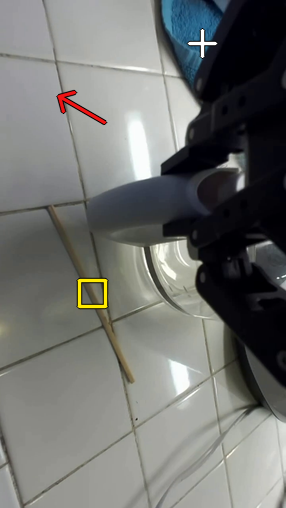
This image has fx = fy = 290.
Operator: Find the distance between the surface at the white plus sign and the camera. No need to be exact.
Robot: 30 cm
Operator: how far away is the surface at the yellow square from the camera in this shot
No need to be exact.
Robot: 25 cm
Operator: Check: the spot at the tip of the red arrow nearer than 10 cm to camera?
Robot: No
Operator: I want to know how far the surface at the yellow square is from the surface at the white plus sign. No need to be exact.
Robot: 28 cm
